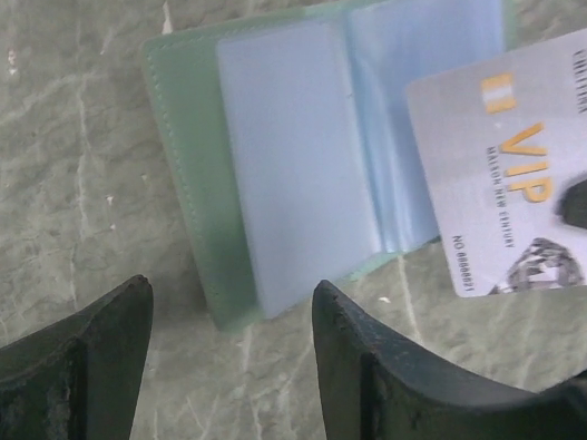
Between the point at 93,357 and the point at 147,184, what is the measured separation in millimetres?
82

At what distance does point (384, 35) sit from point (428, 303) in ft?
0.39

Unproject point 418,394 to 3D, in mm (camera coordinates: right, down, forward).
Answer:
(16, 23, 63)

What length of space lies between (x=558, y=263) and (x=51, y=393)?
0.16 m

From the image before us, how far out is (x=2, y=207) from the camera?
0.463 ft

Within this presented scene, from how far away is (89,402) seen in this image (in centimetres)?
8.7

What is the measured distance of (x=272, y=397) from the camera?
198mm

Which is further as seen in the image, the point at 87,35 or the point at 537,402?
the point at 87,35

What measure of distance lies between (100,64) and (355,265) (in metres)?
0.12

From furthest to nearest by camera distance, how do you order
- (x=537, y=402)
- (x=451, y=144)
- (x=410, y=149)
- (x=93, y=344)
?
(x=410, y=149), (x=451, y=144), (x=93, y=344), (x=537, y=402)

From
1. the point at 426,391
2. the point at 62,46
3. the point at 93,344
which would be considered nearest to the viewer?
the point at 426,391

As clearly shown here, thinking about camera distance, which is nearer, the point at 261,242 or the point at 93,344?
the point at 93,344

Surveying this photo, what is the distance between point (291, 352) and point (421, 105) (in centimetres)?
10.8

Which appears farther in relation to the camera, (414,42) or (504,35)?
(504,35)

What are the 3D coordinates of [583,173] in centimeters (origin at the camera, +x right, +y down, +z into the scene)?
(9.0, -1.5, 15.8)

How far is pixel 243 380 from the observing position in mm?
191

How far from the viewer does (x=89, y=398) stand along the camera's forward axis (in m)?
0.09

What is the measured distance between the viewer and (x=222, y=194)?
16.0cm

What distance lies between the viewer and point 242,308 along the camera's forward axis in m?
0.18

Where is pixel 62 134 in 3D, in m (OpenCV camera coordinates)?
(-0.072, -0.027, 0.145)

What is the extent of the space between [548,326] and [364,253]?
0.14m

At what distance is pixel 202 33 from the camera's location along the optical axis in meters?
0.15

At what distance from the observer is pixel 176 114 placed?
14.7cm
